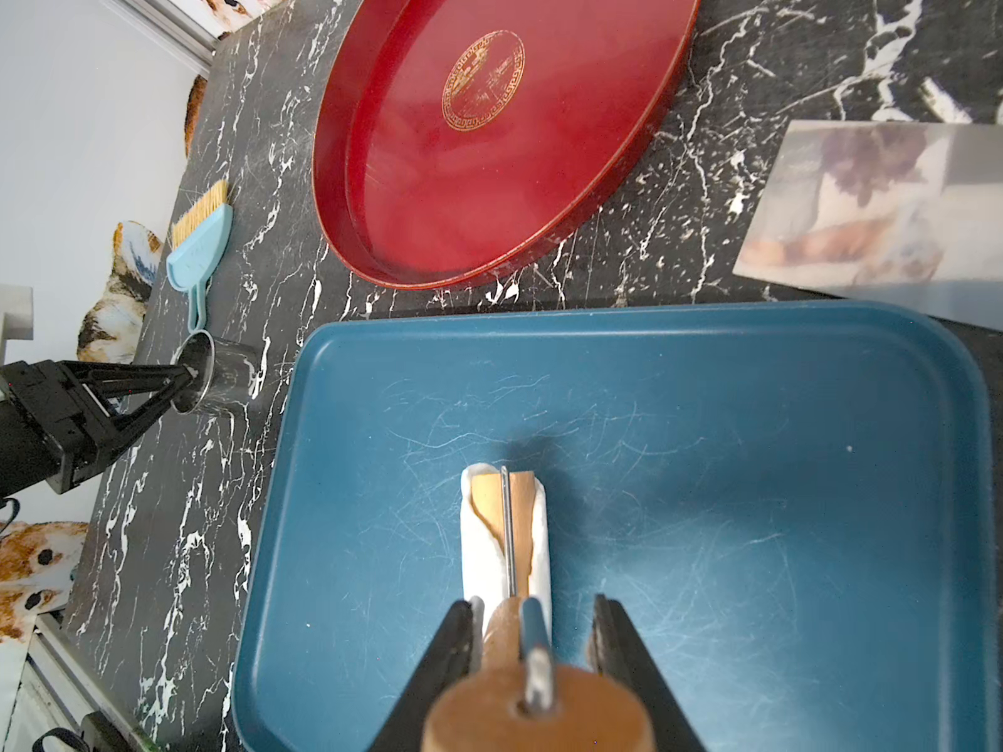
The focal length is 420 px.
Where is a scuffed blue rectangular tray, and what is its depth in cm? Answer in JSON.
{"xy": [755, 450], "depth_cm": 17.2}
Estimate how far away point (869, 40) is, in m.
0.184
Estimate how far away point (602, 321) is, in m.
0.214
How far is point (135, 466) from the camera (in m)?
0.453
